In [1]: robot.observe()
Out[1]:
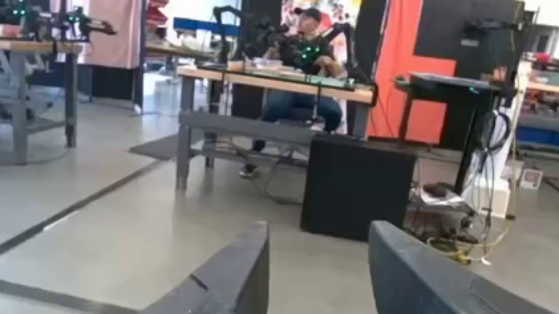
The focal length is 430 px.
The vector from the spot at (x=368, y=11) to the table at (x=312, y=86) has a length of 8.2 ft.
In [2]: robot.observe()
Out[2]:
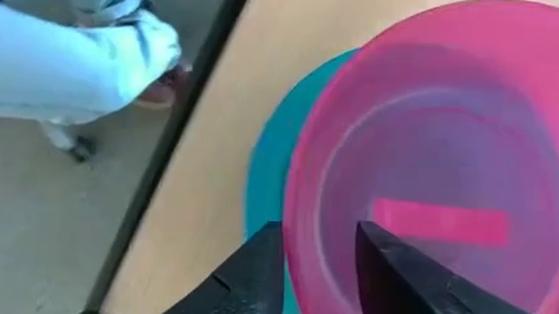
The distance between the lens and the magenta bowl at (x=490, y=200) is 0.5 ft.
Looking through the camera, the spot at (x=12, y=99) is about 1.6 ft away.
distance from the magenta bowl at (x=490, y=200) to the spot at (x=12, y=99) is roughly 1.7 ft
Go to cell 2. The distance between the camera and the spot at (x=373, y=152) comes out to 0.5 ft.
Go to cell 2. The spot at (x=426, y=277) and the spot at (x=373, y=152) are 0.2 ft apart.
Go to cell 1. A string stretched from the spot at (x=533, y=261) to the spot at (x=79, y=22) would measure 12.3 ft.
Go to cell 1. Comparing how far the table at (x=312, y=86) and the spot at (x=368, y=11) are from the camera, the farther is the spot at (x=368, y=11).
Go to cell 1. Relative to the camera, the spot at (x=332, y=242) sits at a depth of 8.0 ft.
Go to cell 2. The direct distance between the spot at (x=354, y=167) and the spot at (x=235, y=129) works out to 0.2 ft.
